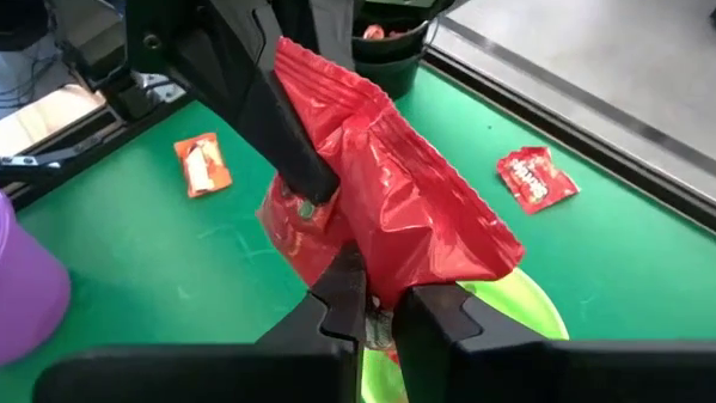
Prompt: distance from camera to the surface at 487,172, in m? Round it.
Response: 0.48 meters

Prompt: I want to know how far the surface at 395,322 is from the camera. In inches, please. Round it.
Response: 4 inches

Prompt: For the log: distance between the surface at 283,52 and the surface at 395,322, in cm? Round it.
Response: 7 centimeters

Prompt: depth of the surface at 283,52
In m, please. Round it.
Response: 0.10 meters

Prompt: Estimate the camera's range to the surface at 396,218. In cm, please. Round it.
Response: 9 centimeters

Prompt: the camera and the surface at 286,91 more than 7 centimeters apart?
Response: yes

